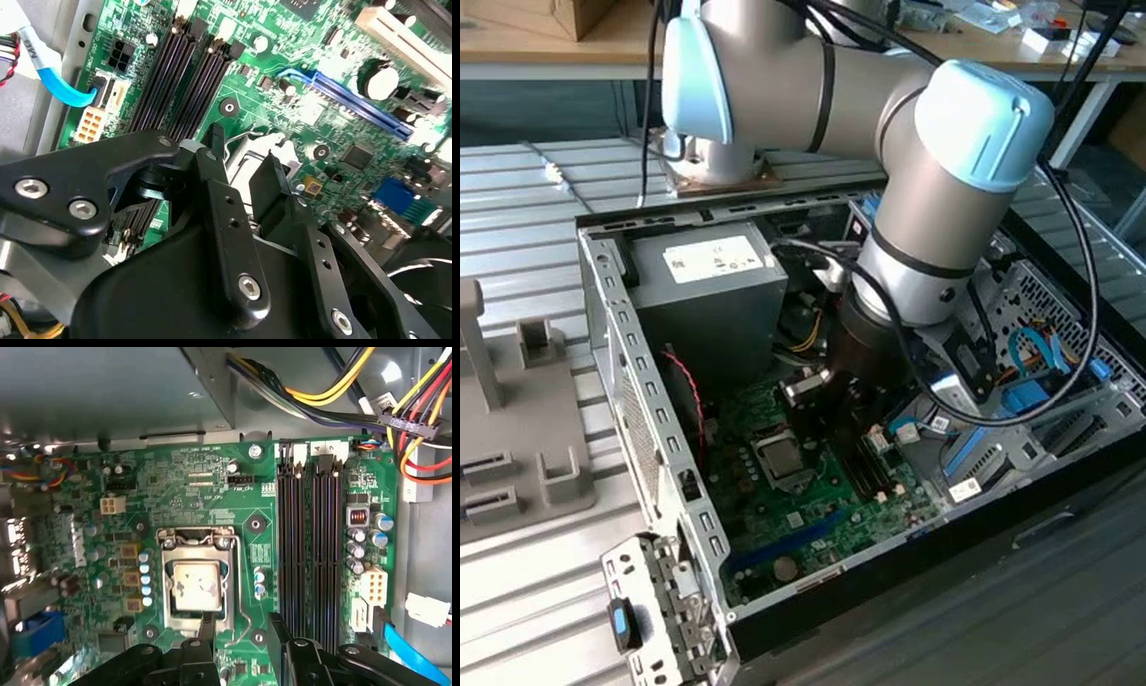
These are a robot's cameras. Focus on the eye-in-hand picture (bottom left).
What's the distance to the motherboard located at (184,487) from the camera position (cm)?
17.1 cm
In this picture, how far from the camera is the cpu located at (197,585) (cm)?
17.1 cm
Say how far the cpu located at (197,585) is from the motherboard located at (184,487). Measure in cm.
6.0 cm
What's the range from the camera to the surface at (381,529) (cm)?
15.1 cm
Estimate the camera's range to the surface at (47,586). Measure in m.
0.183 m
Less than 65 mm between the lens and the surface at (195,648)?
no
